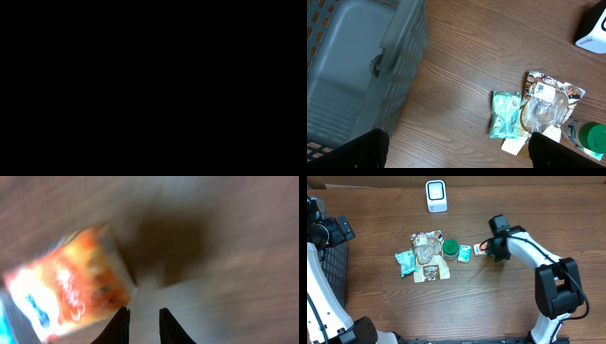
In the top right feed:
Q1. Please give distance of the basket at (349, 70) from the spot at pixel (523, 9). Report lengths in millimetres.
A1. approximately 487 millimetres

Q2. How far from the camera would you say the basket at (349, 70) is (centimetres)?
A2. approximately 37.4 centimetres

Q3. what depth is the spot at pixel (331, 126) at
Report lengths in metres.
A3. approximately 0.366 metres

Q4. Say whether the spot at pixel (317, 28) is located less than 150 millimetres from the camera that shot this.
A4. no

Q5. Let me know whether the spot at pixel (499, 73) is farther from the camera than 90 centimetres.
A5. no

